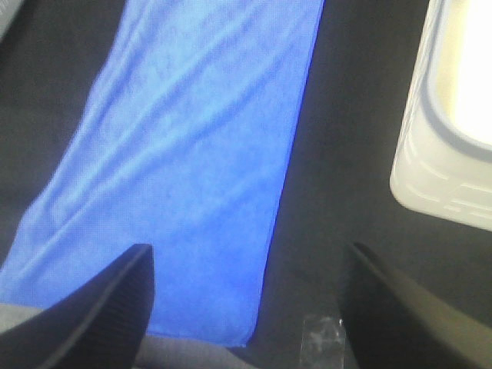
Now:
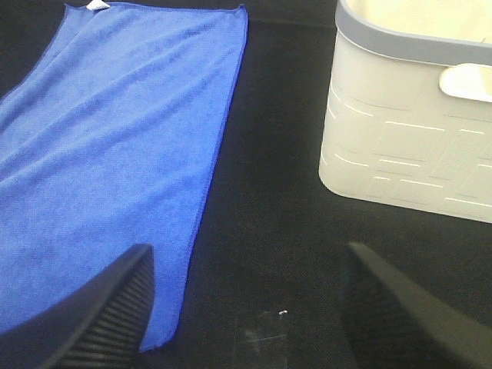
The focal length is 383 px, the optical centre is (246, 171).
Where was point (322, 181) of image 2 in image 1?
[391, 192]
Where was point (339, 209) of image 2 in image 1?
[406, 222]
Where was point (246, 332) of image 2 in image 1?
[311, 333]
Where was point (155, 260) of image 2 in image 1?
[237, 263]
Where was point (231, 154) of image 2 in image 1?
[304, 153]
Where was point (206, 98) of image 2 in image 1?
[280, 83]
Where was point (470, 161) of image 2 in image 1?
out of view
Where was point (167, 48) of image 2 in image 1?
[239, 12]
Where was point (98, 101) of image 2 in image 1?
[177, 88]
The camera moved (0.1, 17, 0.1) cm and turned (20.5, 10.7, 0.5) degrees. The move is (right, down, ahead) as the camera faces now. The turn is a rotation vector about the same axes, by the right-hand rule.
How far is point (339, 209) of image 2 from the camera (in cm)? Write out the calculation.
Same point in image 1: (406, 222)
Lens distortion: small
With the camera's turn undone = (406, 222) rotated by (-20.5, -10.7, -0.5) degrees = (341, 366)
Parallax in y = 366 - 209 = 157 px
Pixels from centre = 366 - 171 = 195 px
Depth = (focal length * move down - pixels from centre * move ahead) / parallax = (383 * 17 - 195 * 0.1) / 157 = (6511 - 19.5) / 157 = 6491.5 / 157 = 41.3 cm
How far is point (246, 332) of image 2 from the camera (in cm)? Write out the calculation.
Same point in image 1: (311, 333)
Lens distortion: small
With the camera's turn undone = (311, 333) rotated by (-20.5, -10.7, -0.5) degrees = (248, 528)
Parallax in y = 528 - 332 = 196 px
Pixels from centre = 528 - 171 = 357 px
Depth = (focal length * move down - pixels from centre * move ahead) / parallax = (383 * 17 - 357 * 0.1) / 196 = (6511 - 35.7) / 196 = 6475.3 / 196 = 33.0 cm
